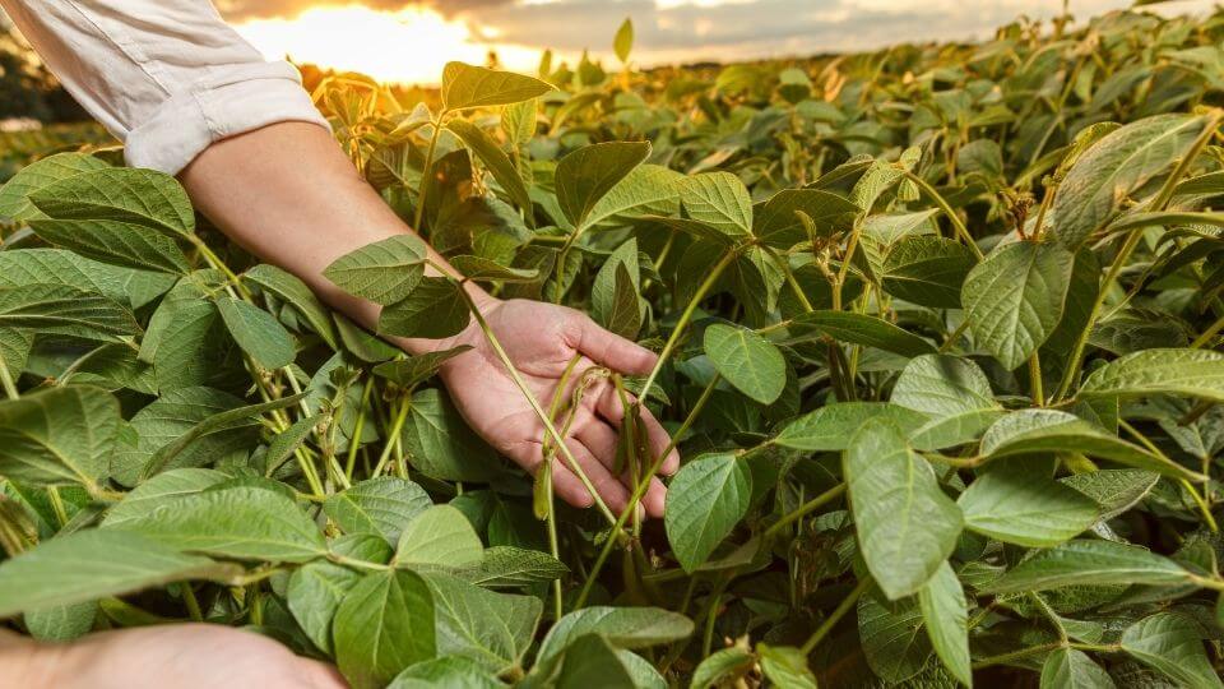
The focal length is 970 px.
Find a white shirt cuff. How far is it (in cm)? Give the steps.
Pixel: (221, 114)
Edge pixels: (124, 155), (300, 83)
Apparent size = sqrt((300 - 124)**2 + (155 - 83)**2) = 190 px
Physical size ~ 13.8 cm
Depth = focal length * physical size / apparent size = 970 * 13.8 / 190 = 70.5 cm
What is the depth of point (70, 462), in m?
0.439
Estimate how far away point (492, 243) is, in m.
0.683
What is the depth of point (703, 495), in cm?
47.6
